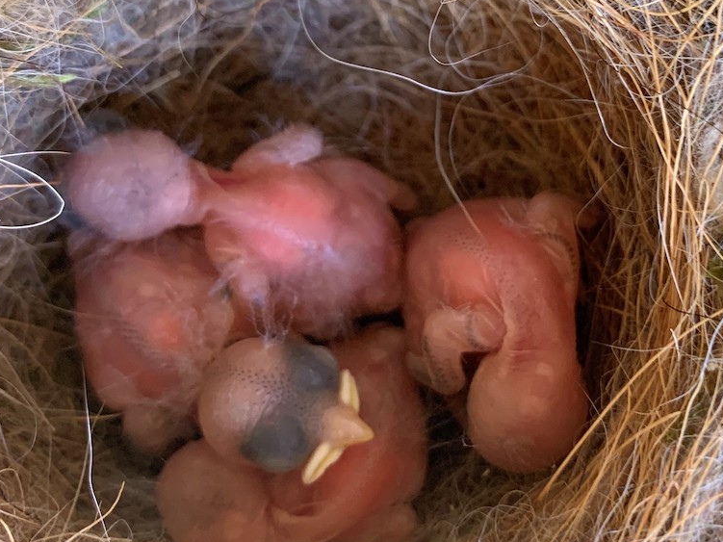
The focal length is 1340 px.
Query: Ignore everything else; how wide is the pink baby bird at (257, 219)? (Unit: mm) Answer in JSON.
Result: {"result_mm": 17}
